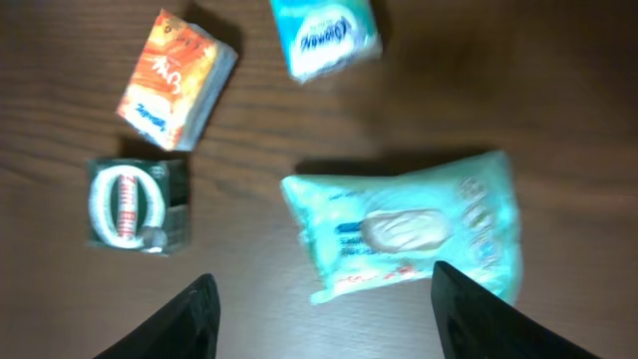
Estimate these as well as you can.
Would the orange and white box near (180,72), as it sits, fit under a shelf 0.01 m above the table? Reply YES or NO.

NO

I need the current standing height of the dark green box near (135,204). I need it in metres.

0.026

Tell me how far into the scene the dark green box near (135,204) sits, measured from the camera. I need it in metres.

0.213

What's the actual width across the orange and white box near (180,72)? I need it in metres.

0.052

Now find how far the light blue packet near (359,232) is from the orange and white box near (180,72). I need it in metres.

0.140

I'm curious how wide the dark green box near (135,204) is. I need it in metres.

0.067

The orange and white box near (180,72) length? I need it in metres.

0.076

